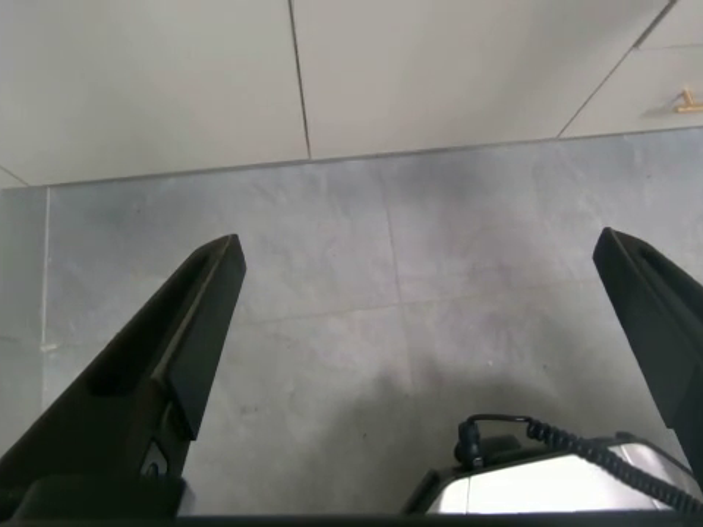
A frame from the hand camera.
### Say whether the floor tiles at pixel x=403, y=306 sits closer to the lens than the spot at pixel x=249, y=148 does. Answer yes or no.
No

